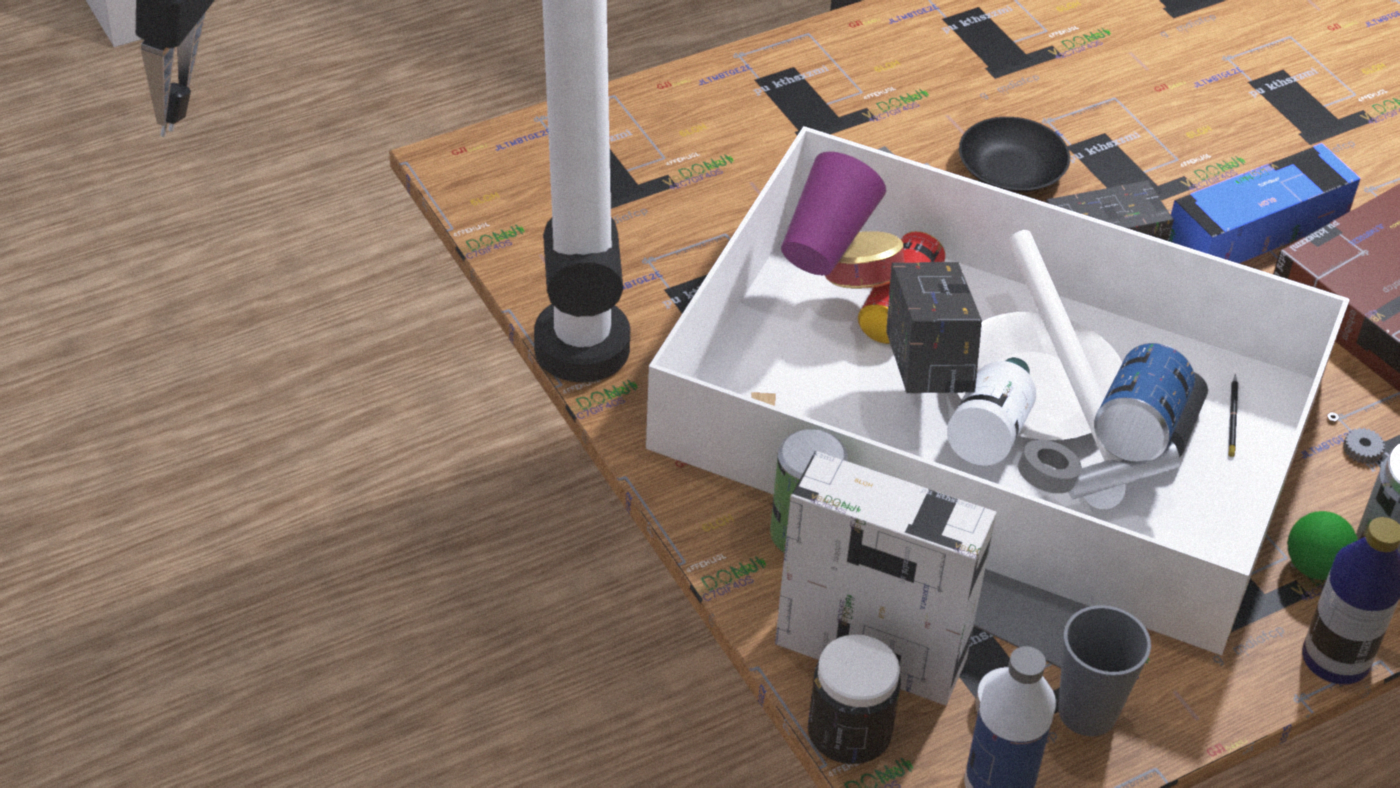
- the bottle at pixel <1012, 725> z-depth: 2.03 meters
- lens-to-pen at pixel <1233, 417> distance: 2.45 meters
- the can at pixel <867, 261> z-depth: 2.45 meters
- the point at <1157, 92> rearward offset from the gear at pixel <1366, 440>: 0.39 meters
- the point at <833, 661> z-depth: 2.10 meters
